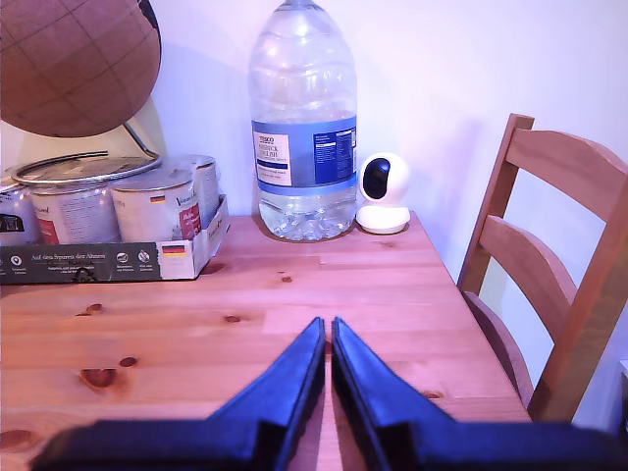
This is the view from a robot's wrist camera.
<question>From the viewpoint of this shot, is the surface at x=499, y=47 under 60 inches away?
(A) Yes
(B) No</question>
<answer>(A)</answer>
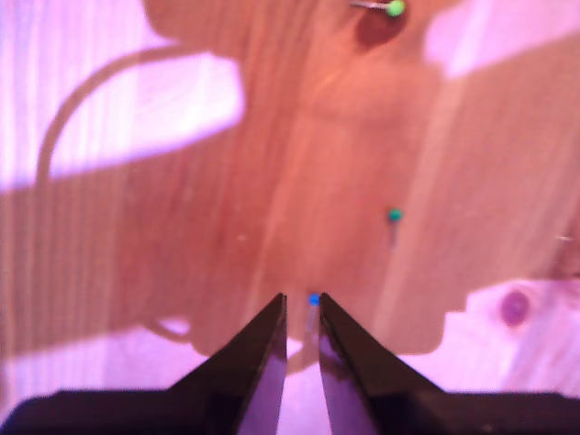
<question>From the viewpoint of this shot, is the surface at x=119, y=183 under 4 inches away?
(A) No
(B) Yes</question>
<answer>(A)</answer>
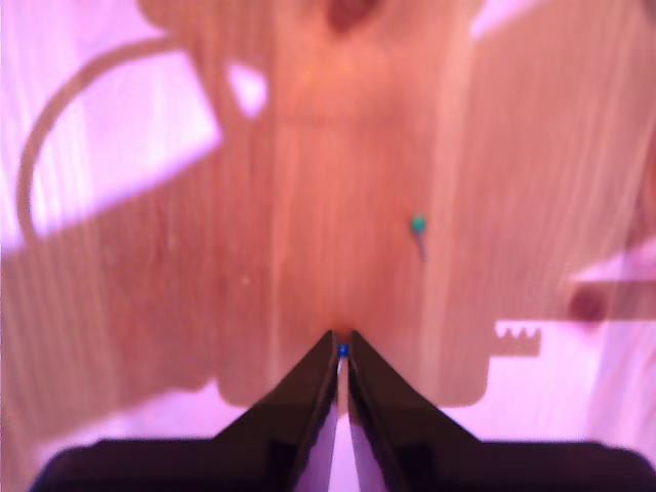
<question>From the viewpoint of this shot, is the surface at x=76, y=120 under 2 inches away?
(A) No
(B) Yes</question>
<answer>(A)</answer>
